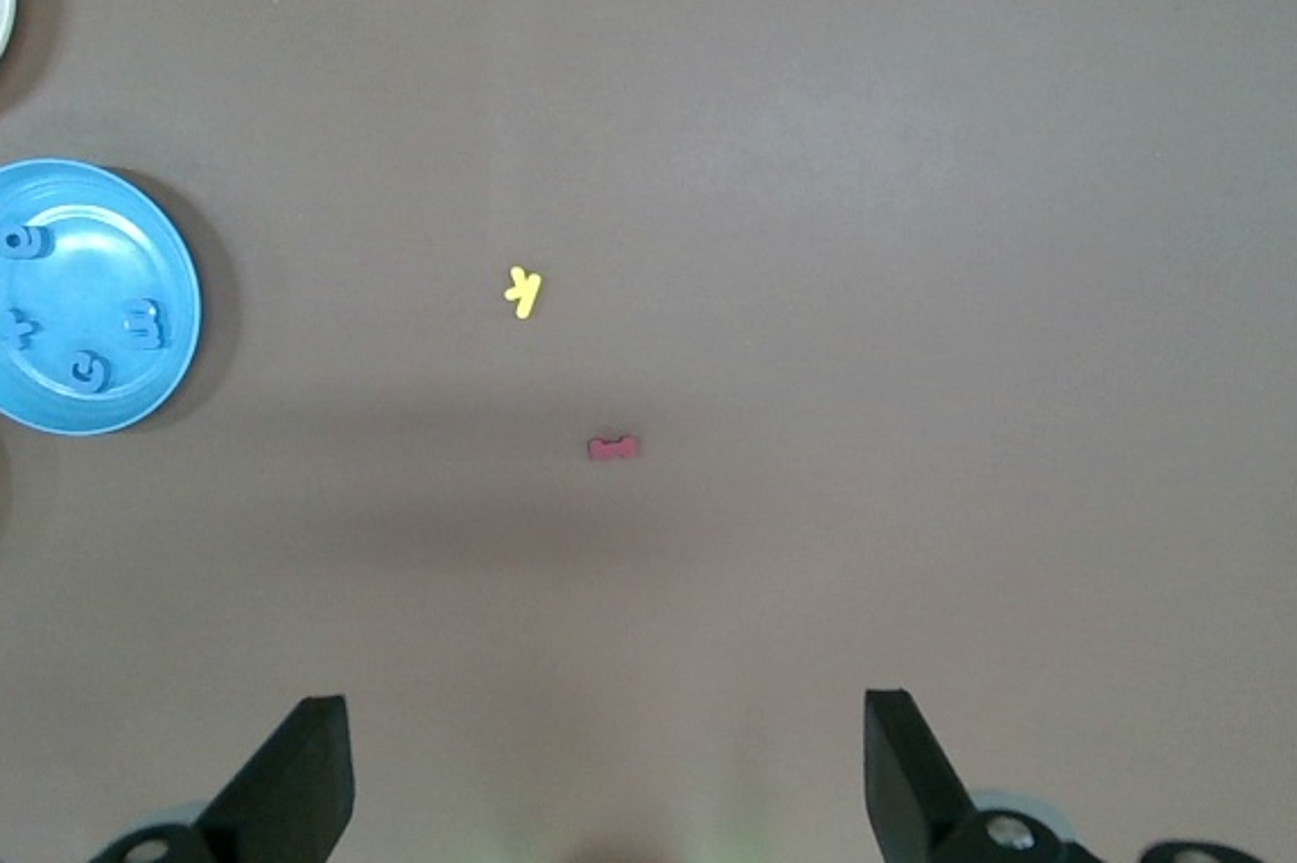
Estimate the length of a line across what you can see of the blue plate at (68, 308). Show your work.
Real size ≈ 19.7 cm
Edges: (68, 161), (68, 432)
Size in the image = 432 - 161 = 271 px
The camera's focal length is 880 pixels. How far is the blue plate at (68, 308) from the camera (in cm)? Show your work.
Depth = focal length * real size / size in the image = 880 * 19.7 / 271 = 64.0 cm
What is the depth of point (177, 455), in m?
0.667
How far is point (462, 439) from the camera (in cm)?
65.8
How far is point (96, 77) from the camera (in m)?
0.622
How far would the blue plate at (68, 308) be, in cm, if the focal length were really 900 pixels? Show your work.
Depth = focal length * real size / size in the image = 900 * 19.7 / 271 = 65.4 cm
